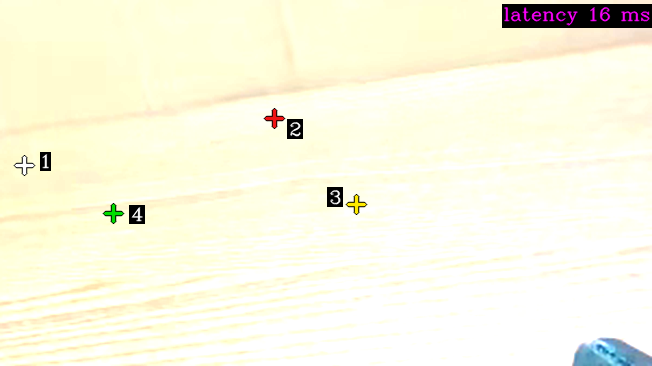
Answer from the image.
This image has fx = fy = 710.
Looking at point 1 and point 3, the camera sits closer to point 3.
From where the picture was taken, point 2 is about 609 millimetres away.
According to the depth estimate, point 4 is 518 millimetres from the camera.
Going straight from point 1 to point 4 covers 159 millimetres.
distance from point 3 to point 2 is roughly 167 millimetres
